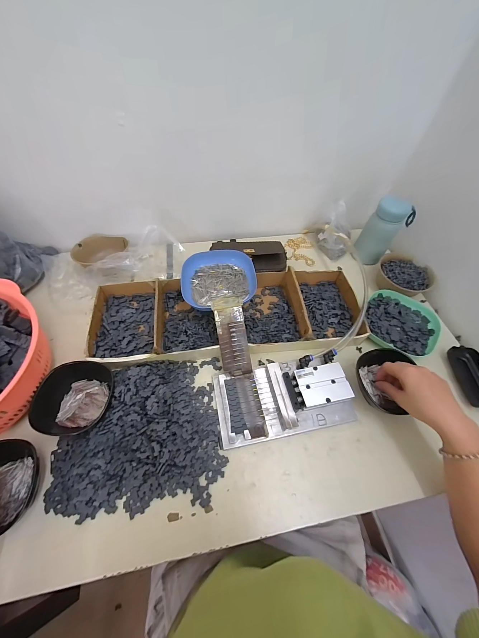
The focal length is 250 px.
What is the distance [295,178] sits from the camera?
2.328ft

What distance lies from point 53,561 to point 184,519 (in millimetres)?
159

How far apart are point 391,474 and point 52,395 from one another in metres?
0.53

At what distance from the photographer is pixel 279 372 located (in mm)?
421

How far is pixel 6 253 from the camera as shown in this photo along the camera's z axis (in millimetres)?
460

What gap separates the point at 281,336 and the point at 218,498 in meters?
0.27

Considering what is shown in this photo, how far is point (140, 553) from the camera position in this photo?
30.9 centimetres

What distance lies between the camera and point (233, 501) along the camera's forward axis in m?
0.34

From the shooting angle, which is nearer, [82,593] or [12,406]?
[12,406]

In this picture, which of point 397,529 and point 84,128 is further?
point 397,529

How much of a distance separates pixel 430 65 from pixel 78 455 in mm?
898

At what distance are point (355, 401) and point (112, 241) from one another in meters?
0.60

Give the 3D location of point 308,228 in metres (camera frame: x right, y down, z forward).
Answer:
(0.182, -0.240, 0.653)

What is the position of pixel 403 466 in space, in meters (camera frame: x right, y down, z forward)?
(0.251, 0.227, 0.378)

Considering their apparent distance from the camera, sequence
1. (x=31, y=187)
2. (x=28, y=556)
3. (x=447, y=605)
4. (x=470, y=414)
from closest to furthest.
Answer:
(x=28, y=556) → (x=470, y=414) → (x=31, y=187) → (x=447, y=605)

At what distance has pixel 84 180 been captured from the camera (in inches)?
22.26

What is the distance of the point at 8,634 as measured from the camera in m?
0.59

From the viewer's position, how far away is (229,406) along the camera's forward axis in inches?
15.49

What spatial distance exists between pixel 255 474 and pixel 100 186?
0.68m

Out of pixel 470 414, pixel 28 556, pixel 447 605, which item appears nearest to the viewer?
pixel 28 556

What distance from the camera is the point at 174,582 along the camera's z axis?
15.30 inches

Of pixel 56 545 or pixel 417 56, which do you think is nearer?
pixel 56 545

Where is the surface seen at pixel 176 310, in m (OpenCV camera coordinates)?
(-0.131, -0.017, 0.511)
